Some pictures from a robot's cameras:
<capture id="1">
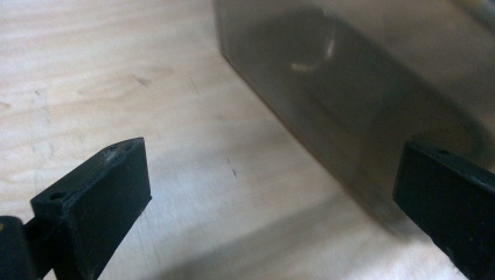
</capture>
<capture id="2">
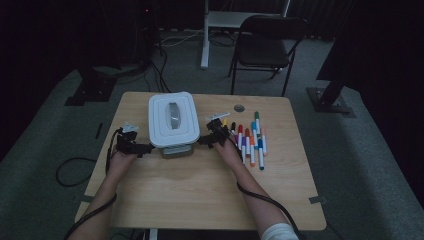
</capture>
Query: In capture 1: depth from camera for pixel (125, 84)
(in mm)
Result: Somewhere near 169 millimeters.
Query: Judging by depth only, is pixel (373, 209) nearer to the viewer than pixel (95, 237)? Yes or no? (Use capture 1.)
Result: No
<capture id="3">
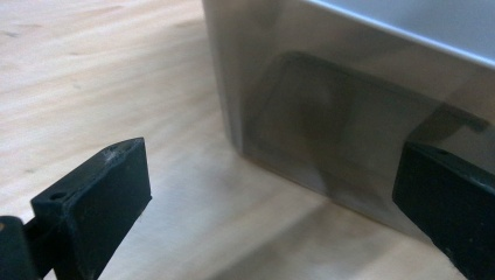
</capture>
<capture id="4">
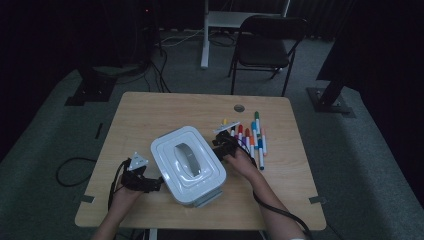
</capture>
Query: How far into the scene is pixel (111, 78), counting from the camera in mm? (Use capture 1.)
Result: Estimated at 170 millimeters.
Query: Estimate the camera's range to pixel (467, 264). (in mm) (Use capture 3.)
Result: Maybe 67 millimeters.
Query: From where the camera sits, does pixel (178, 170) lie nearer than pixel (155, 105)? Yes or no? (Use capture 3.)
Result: Yes
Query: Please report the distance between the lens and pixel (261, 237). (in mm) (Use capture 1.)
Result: Its depth is about 127 millimeters.
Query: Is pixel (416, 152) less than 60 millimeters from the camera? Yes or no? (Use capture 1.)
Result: No
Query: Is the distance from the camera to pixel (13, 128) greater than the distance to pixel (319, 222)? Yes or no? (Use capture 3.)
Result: Yes
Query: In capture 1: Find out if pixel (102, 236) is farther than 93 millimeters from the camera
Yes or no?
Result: No
